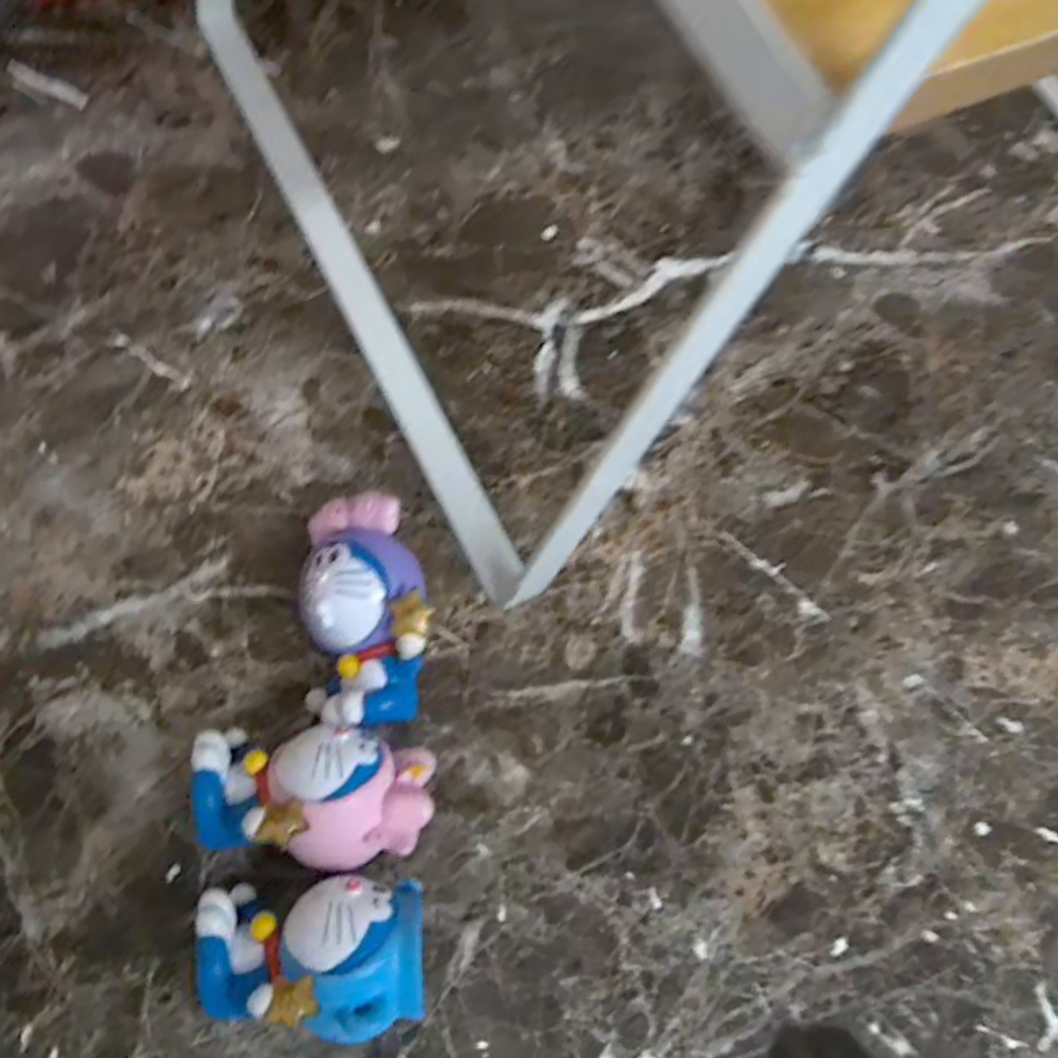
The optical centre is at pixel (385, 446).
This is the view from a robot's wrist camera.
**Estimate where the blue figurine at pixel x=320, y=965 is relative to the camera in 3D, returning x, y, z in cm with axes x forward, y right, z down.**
(21.1, -1.1, 9.2)

